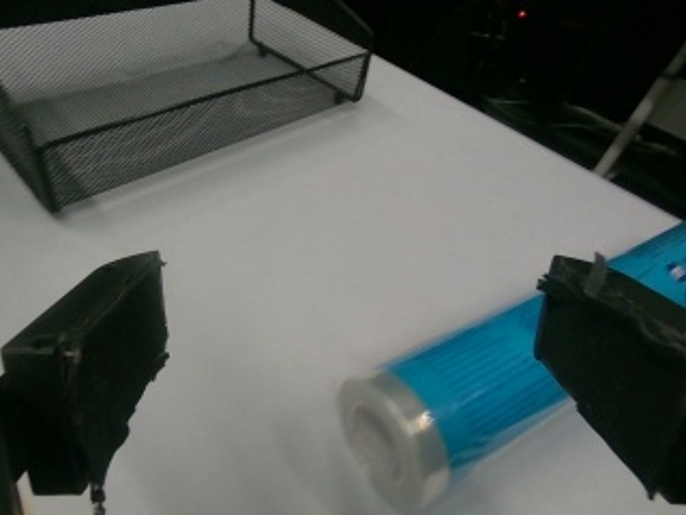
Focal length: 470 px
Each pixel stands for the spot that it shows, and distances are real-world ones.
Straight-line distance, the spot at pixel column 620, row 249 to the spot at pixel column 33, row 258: 42.9cm.
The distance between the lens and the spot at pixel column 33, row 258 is 26.8cm.
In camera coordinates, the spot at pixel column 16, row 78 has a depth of 39.9cm.
